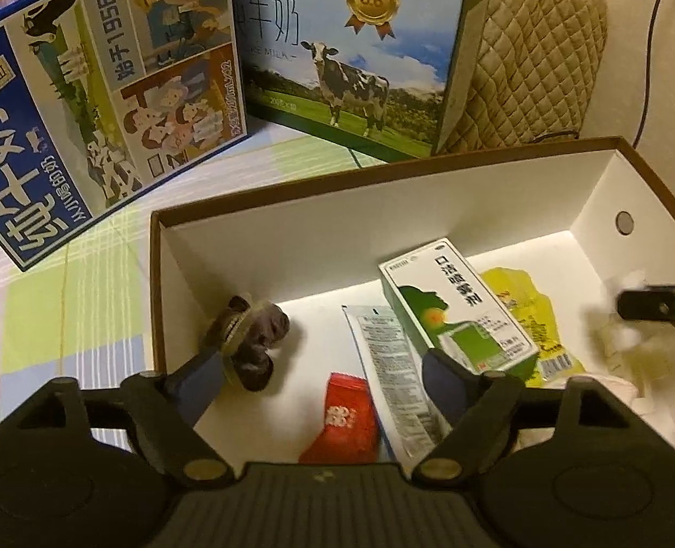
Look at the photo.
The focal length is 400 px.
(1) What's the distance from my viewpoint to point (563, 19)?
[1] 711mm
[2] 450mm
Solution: 2
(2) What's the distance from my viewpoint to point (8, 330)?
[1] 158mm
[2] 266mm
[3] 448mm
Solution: 2
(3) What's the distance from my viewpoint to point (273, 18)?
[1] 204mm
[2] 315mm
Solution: 2
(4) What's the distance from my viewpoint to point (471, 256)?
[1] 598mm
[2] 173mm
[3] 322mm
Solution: 3
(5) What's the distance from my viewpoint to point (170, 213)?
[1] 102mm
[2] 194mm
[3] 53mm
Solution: 2
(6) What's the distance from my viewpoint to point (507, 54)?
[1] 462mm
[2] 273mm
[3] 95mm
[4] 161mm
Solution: 1
